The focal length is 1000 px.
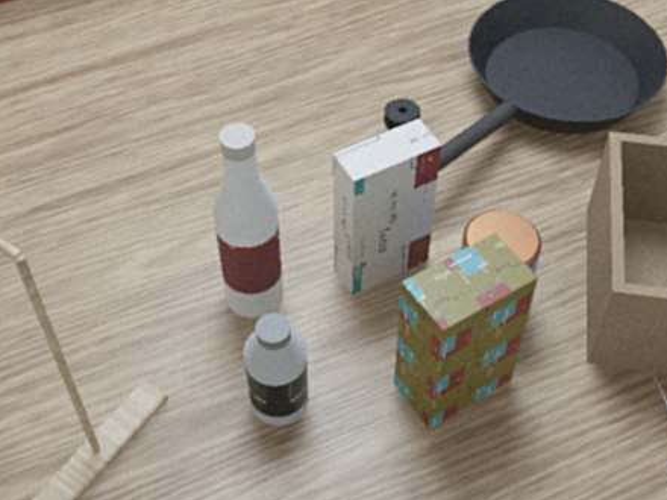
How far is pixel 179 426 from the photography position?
0.939m

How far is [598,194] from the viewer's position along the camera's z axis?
103.4 centimetres

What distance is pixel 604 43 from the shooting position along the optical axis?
1.265 metres

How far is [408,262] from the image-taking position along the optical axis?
104.0 cm

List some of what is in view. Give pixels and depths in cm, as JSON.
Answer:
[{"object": "box", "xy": [461, 328], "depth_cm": 82.1}]

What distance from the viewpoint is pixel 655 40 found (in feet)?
3.976

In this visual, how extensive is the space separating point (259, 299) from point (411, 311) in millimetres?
201

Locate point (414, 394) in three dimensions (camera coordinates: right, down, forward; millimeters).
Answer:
(75, 133, 928)

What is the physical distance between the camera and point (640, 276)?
104.0 cm

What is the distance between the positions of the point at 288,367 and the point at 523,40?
24.07 inches

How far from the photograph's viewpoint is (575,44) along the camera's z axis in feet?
4.146

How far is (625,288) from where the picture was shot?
887 mm

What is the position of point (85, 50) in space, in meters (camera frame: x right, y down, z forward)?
(-0.315, -0.253, 1.266)
